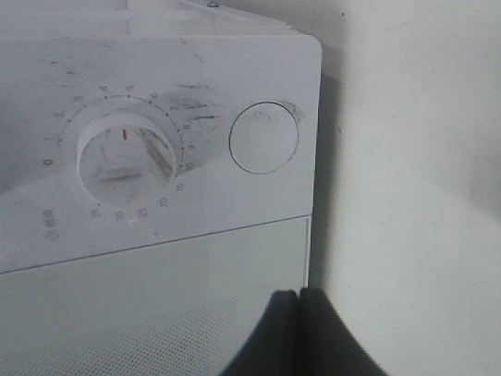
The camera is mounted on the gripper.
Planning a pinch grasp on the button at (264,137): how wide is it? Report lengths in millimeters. About 35 mm
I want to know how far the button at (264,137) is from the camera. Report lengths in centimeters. About 22.1 cm
